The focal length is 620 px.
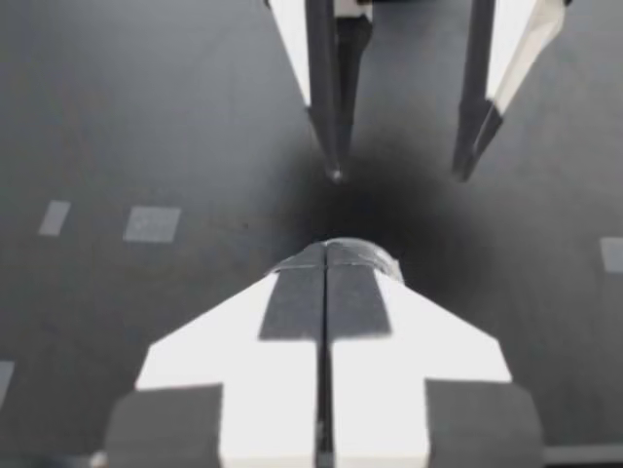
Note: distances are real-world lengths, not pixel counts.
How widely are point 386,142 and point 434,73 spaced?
0.177ft

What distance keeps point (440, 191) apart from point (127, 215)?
14.8 centimetres

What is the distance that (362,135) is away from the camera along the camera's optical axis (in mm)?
314

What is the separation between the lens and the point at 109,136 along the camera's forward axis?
315mm

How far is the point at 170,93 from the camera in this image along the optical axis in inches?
12.98

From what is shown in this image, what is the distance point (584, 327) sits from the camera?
0.858 ft

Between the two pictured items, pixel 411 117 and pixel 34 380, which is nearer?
pixel 34 380

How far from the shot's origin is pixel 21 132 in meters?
0.315

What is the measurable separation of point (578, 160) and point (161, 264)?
0.206 metres

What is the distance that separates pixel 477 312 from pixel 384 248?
5.0 cm

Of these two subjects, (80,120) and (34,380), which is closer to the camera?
(34,380)

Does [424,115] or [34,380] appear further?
[424,115]

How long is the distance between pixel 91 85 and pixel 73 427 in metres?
0.182

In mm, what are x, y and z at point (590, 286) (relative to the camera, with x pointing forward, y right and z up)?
(271, 113, -24)

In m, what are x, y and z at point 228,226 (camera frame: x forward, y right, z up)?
(0.288, -0.047, 0.002)

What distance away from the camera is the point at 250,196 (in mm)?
296

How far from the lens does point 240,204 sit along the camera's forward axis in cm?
29.4

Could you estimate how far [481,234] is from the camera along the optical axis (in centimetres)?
28.5

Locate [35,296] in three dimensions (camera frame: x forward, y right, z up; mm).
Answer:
(269, -128, -29)

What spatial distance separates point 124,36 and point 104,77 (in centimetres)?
3.2

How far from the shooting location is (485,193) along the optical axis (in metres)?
0.296
